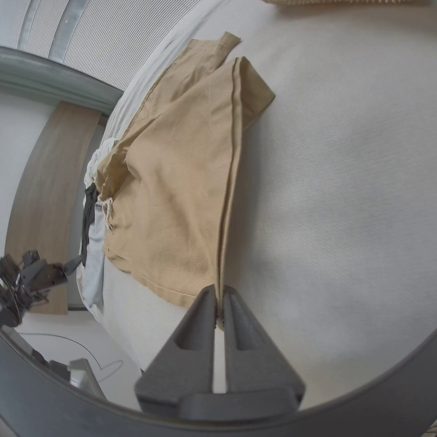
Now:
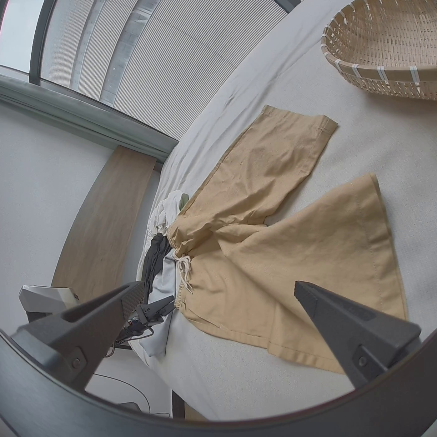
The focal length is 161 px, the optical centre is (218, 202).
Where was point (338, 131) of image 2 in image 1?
[238, 45]
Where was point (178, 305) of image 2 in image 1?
[105, 250]
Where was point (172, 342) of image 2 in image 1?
[104, 287]
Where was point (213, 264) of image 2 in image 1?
[128, 199]
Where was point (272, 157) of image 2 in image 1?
[178, 81]
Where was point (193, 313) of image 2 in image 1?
[112, 252]
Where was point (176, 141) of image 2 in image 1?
[121, 92]
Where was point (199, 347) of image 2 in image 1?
[119, 287]
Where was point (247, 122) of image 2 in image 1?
[174, 58]
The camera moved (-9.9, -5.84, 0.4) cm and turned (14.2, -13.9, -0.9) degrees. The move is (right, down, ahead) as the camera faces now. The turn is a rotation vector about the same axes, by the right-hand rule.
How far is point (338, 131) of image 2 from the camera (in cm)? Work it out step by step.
In image 1: (238, 45)
Lens distortion: too large to triangulate
Depth by eye ≈ 18.5 cm
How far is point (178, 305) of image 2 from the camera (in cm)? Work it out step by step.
In image 1: (105, 250)
Lens distortion: too large to triangulate
Depth by eye ≈ 36.3 cm
